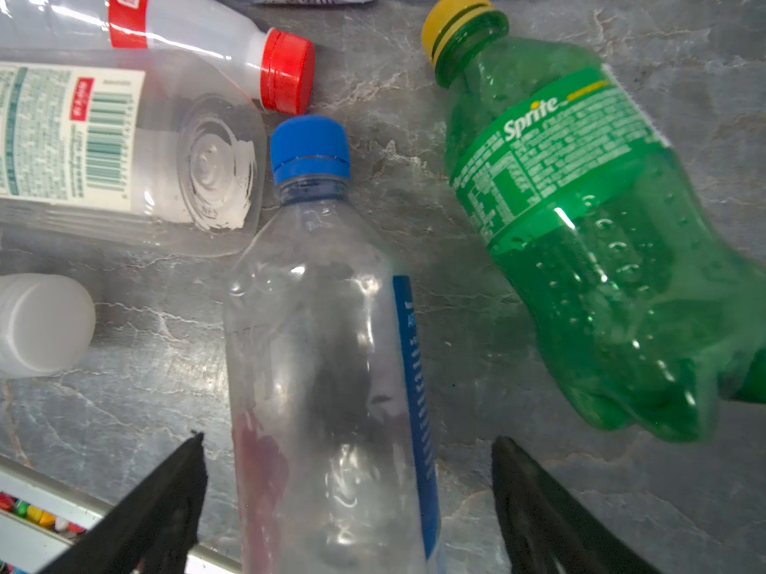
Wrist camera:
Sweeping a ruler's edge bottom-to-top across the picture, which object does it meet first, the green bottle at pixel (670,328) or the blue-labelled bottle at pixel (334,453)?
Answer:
the blue-labelled bottle
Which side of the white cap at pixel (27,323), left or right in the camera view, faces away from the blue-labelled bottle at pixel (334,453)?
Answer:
left
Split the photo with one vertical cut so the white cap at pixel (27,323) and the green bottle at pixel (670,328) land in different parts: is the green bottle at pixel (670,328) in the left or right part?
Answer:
right
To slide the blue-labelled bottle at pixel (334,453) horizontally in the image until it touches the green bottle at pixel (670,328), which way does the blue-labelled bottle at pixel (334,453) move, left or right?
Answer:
right
